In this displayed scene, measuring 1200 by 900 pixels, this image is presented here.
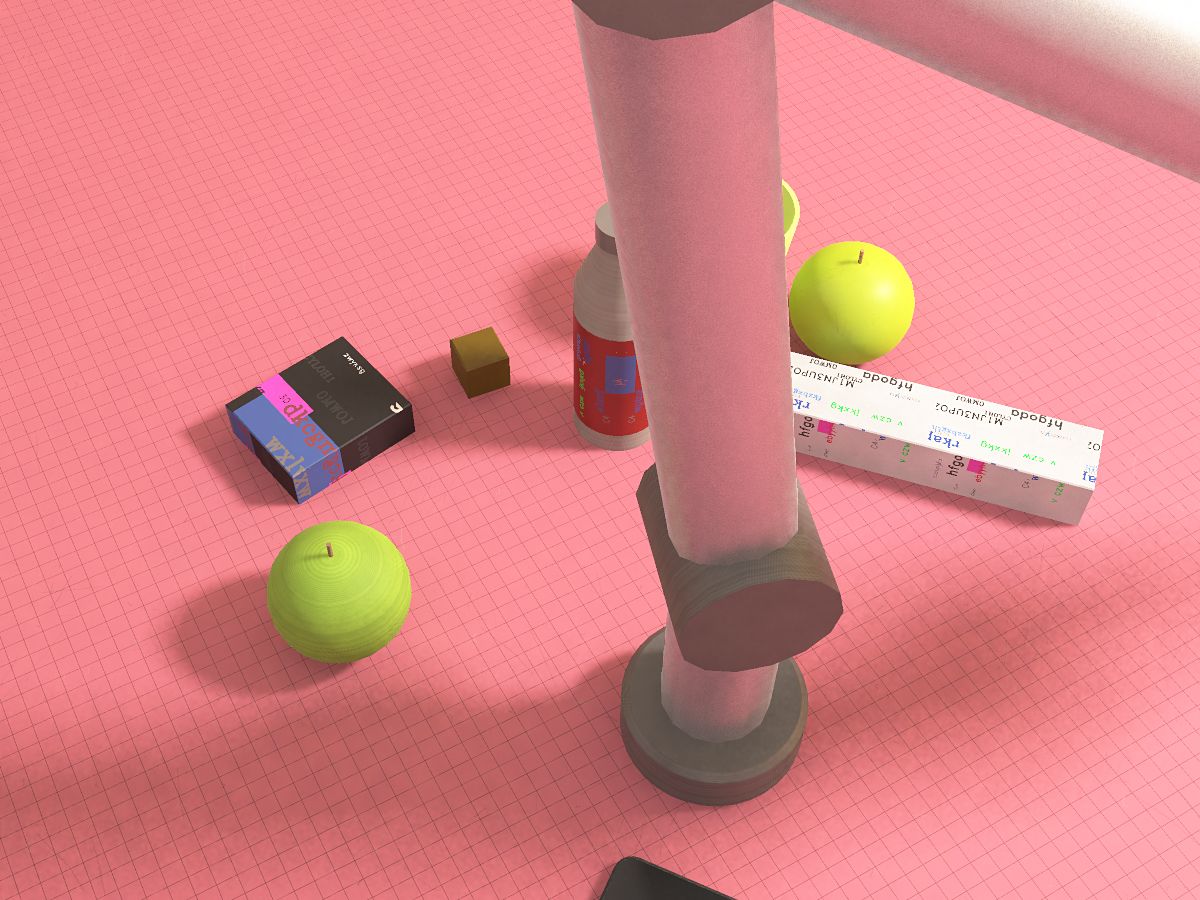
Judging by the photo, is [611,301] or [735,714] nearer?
[735,714]

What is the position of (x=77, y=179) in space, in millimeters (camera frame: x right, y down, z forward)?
(-365, -189, 1049)

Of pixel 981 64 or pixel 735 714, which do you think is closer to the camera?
pixel 981 64

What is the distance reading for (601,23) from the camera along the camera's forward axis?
1.242 feet

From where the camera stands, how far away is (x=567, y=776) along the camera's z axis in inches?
30.67

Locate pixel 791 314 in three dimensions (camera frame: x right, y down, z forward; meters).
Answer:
(0.119, -0.084, 0.935)

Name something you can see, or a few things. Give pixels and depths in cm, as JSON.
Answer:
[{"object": "block", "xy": [480, 362], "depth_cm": 91.3}]

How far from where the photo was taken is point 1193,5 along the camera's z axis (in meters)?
0.416

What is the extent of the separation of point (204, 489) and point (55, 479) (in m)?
0.089

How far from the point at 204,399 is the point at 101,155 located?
24.8 centimetres

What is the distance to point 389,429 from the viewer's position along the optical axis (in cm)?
89.5

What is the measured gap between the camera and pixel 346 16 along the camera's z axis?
1165 mm

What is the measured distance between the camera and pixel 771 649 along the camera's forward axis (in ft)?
2.169

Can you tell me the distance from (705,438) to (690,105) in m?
0.160

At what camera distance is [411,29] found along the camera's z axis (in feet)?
3.792

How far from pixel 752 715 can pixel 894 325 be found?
0.286 meters

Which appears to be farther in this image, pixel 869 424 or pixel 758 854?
pixel 869 424

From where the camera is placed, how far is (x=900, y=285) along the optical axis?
910 millimetres
